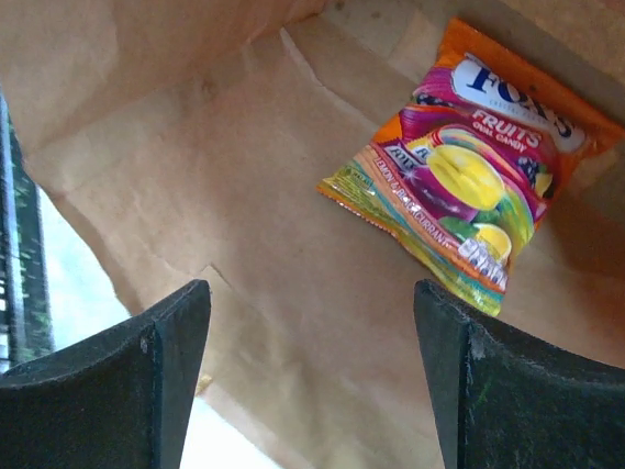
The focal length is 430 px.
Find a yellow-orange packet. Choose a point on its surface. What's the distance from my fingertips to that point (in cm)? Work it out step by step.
Where the fingertips would meet: at (311, 289), depth ~ 15.0 cm
Yellow-orange packet: at (462, 174), depth ~ 26.2 cm
Forward = object depth - fingertip depth = 26.2 - 15.0 = 11.2 cm
Right of the fingertips ~ 9.1 cm
Down from the fingertips ~ -5.8 cm
Straight-line distance = sqrt(forward**2 + right**2 + down**2) = sqrt(11.2**2 + 9.1**2 + (-5.8)**2) = 15.6 cm
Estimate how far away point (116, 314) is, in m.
0.24
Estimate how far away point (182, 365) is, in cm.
11.9
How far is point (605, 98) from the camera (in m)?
0.28
